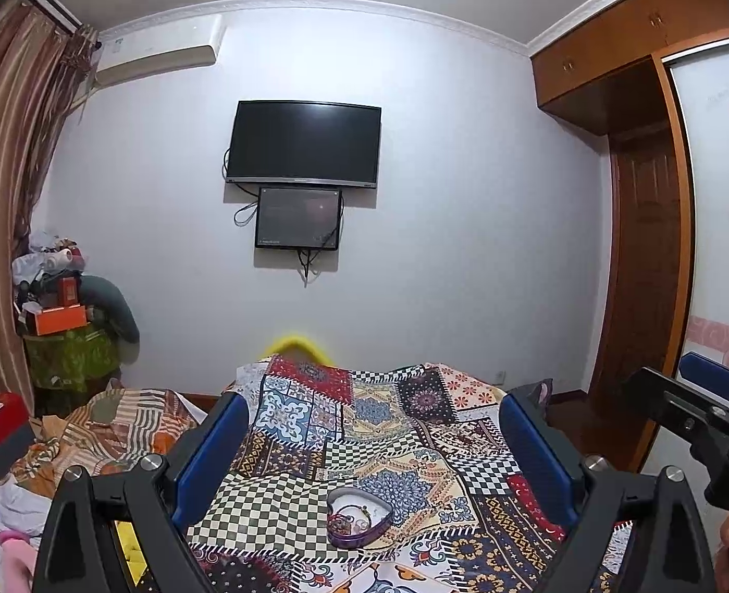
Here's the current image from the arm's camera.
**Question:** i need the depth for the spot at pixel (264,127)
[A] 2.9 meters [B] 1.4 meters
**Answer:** B

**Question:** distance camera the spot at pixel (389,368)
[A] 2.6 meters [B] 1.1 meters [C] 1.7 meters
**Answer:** C

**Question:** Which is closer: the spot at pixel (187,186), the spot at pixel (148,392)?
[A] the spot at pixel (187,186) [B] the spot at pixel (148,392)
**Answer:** B

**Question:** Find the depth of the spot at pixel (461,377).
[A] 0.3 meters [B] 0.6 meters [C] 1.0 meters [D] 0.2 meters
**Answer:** C

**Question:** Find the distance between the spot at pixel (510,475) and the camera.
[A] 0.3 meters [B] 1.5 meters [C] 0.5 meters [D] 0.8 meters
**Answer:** C

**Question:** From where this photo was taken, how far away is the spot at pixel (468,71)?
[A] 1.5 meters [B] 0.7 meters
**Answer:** A

